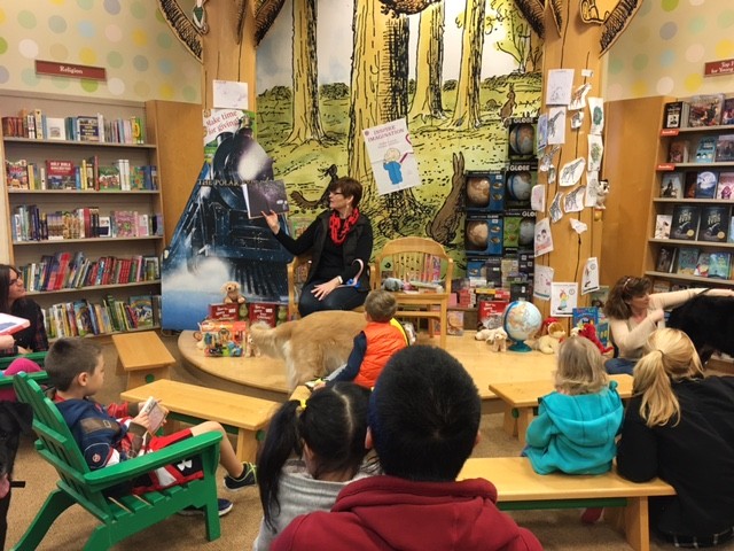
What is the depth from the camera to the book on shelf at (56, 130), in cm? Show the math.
Edges: (55, 117), (55, 140)
Actual size across the view ≈ 19.8 cm
Size in pixels = 140 − 117 = 23 px
Focal length ≈ 580 px
Distance = focal length × actual size / size in pixels = 580 × 19.8 / 23 = 499.3 cm
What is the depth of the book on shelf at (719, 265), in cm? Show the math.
Edges: (720, 251), (720, 278)
Actual size across the view ≈ 22.5 cm
Size in pixels = 278 − 251 = 27 px
Distance = focal length × actual size / size in pixels = 580 × 22.5 / 27 = 483.3 cm
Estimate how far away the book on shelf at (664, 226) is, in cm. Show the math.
Edges: (664, 214), (661, 239)
Actual size across the view ≈ 22.8 cm
Size in pixels = √((664 − 661)² + (239 − 214)²) = 25 px
Distance = focal length × actual size / size in pixels = 580 × 22.8 / 25 = 529.0 cm
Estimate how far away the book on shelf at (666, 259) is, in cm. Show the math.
Edges: (668, 246), (663, 272)
Actual size across the view ≈ 24.7 cm
Size in pixels = √((668 − 663)² + (272 − 246)²) = 26 px
Distance = focal length × actual size / size in pixels = 580 × 24.7 / 26 = 551.0 cm
